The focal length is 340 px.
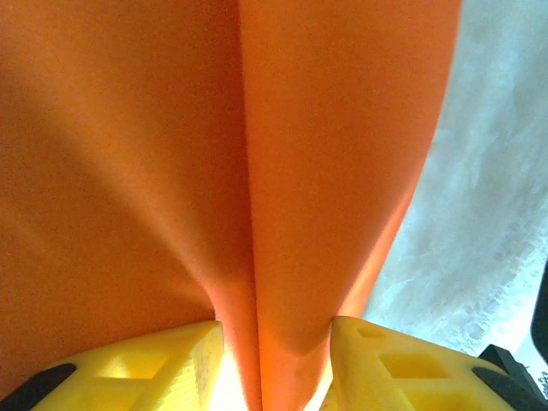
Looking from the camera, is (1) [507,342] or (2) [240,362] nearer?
(2) [240,362]

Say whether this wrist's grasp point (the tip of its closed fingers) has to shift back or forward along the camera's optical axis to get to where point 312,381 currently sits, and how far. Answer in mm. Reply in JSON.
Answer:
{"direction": "forward", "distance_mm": 22}

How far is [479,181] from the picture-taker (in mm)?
155

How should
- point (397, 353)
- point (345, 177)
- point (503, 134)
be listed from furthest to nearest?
point (503, 134) → point (345, 177) → point (397, 353)

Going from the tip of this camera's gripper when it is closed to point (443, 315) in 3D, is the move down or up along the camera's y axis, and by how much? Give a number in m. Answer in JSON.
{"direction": "down", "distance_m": 0.034}

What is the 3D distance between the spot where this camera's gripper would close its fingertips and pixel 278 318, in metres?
0.005

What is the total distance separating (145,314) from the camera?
0.075m

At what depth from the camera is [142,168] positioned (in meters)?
0.061

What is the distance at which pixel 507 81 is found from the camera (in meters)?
0.129

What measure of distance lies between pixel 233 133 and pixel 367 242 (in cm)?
6.2

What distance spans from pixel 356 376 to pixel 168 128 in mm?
60

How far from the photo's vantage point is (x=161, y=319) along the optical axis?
78 millimetres

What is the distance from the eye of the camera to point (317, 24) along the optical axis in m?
0.068

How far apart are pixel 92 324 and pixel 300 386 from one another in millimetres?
76

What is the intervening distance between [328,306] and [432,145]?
0.218 ft

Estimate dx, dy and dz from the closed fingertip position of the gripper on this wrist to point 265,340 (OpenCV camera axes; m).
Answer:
(-0.002, 0.006, 0.008)

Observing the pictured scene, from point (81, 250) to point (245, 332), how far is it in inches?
2.05

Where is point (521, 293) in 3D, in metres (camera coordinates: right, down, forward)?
(0.259, 0.087, 0.340)

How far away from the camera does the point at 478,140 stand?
0.136m

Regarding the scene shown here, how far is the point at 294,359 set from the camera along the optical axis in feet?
0.342

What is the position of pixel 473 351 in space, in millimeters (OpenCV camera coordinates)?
(198, 138, 321)

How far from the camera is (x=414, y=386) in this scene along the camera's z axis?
58 millimetres

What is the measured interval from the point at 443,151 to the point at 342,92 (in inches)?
2.58

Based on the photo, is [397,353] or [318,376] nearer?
[397,353]

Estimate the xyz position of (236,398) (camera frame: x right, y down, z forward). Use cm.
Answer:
(-1.0, 6.1, 10.7)

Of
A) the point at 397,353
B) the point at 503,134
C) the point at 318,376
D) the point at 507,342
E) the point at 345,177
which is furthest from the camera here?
the point at 507,342
